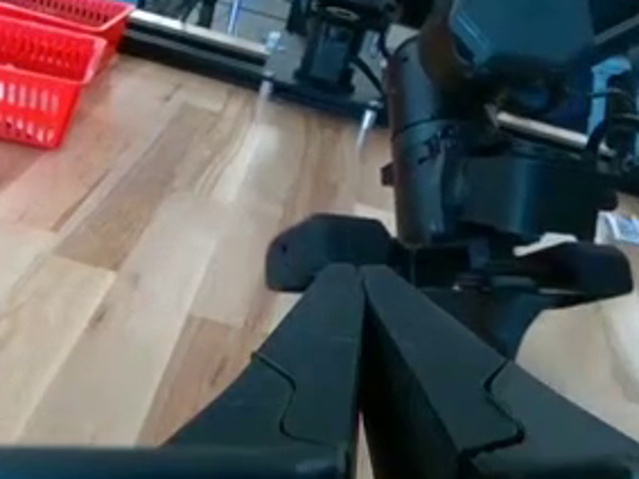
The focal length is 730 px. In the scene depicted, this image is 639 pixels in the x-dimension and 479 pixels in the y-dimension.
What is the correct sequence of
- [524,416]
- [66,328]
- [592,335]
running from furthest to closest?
[592,335], [66,328], [524,416]

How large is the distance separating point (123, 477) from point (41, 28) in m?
0.616

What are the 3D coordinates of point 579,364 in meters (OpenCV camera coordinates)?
(0.156, 0.075, 0.451)

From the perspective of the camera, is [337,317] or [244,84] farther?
[244,84]

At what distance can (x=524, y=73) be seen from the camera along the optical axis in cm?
30.9

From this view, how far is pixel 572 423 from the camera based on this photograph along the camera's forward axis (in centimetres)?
6.4

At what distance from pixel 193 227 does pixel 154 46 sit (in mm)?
349

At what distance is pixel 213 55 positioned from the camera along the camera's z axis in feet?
2.506

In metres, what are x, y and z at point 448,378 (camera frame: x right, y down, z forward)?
(0.012, 0.013, 0.072)

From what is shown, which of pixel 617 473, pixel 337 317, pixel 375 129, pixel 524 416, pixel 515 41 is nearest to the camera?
pixel 617 473

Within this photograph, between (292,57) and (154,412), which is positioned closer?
(154,412)

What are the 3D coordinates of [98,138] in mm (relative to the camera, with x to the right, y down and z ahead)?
(-167, -76, 543)

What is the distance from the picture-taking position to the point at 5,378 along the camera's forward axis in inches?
12.49

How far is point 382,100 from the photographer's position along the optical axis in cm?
75.8

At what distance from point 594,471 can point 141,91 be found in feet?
2.148

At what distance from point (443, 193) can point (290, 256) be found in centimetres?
7.7

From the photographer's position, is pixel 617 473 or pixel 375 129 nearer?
pixel 617 473

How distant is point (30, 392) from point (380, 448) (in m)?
0.263

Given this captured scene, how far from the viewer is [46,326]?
0.352m

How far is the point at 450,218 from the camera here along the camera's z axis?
34.0cm

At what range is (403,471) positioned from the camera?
0.265ft

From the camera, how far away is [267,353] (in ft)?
0.248

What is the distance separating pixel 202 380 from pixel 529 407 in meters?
0.297
